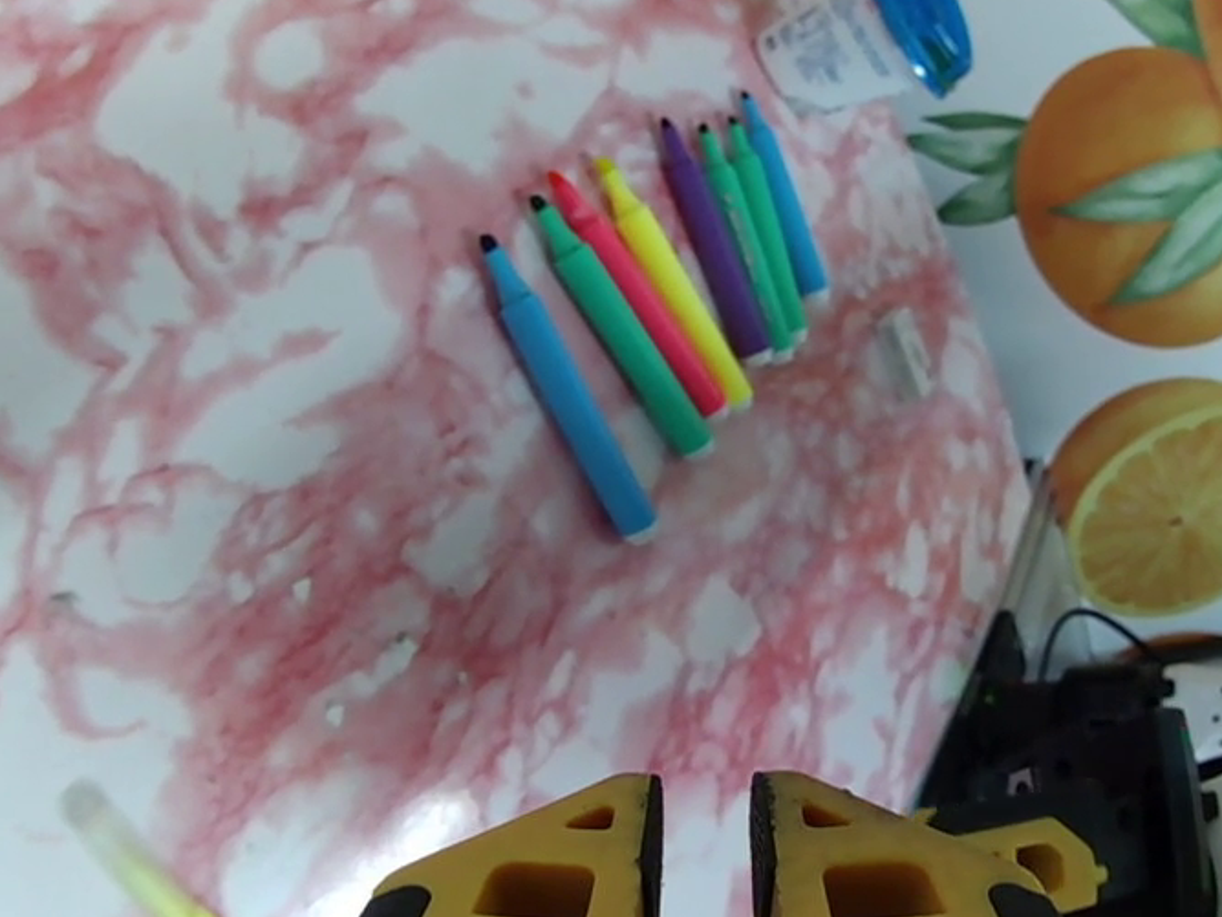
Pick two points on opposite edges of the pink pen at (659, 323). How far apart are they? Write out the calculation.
Actual span ≈ 12.0 cm
Opposite edges: (555, 173), (723, 415)
Span in the image = √((723 - 555)² + (415 - 173)²) = 295 px
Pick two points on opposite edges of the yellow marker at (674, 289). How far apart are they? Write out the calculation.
Actual span ≈ 12.1 cm
Opposite edges: (600, 159), (741, 407)
Span in the image = √((741 - 600)² + (407 - 159)²) = 285 px
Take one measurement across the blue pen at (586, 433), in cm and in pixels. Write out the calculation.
Actual span ≈ 12.3 cm
Opposite edges: (480, 239), (644, 540)
Span in the image = √((644 - 480)² + (540 - 239)²) = 343 px
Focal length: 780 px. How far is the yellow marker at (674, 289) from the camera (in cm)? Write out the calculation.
Depth = focal length · actual span / span in the image = 780 · 12.1 / 285 = 33.1 cm
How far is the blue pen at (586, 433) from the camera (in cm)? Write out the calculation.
Depth = focal length · actual span / span in the image = 780 · 12.3 / 343 = 28.0 cm
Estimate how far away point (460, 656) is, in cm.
22.8
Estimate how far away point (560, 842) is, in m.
0.071
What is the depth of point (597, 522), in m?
0.282
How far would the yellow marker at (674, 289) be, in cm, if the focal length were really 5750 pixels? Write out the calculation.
Depth = focal length · actual span / span in the image = 5750 · 12.1 / 285 = 244.1 cm
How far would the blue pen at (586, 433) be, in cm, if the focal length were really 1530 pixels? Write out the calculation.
Depth = focal length · actual span / span in the image = 1530 · 12.3 / 343 = 54.9 cm
